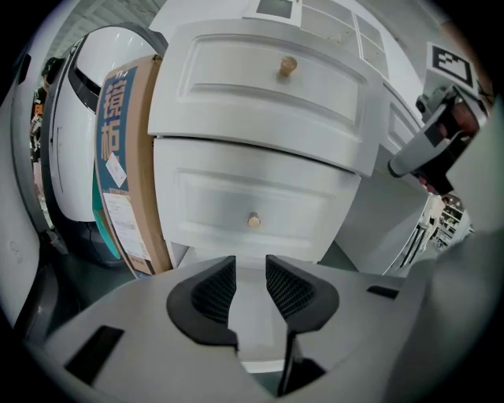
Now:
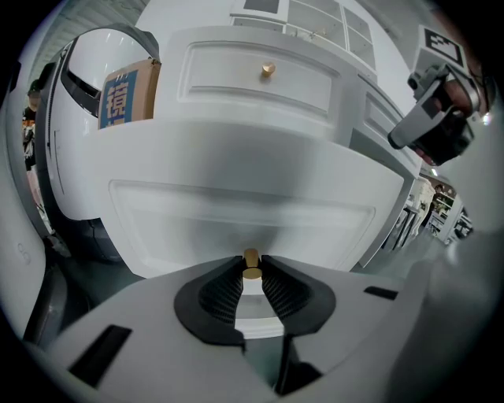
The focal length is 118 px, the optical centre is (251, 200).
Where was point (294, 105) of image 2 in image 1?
[316, 111]
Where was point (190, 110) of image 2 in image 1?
[191, 111]
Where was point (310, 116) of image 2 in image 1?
[335, 126]
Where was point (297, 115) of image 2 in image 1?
[320, 123]
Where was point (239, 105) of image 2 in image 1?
[251, 107]
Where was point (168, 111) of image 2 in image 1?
[166, 111]
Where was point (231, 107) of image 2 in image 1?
[241, 109]
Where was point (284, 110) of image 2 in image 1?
[305, 116]
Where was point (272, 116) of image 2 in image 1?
[290, 123]
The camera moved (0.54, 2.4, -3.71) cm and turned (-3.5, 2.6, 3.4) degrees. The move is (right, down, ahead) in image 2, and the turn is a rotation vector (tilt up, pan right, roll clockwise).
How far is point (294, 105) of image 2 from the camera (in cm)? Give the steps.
Same point in image 1: (316, 111)
Lens distortion: too large to triangulate
Depth ≈ 16.5 cm
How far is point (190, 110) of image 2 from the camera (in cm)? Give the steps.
Same point in image 1: (191, 111)
Lens distortion: too large to triangulate
Depth ≈ 15.6 cm
